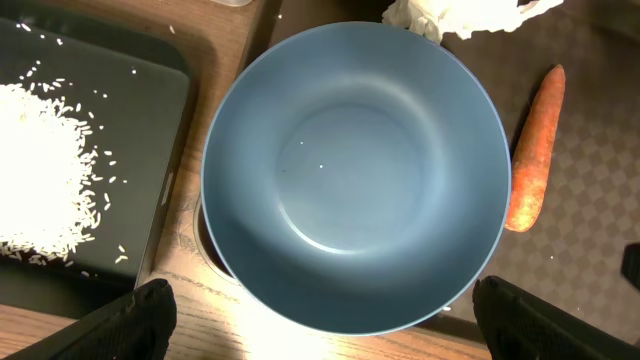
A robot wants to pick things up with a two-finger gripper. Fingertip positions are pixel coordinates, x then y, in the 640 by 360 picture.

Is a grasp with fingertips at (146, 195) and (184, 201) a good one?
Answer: Yes

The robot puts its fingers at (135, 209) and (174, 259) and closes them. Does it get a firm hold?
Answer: Yes

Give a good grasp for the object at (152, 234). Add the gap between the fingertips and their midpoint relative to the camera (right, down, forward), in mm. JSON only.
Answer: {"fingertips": [[151, 176], [187, 184]], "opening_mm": 26, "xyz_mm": [-112, 0, 237]}

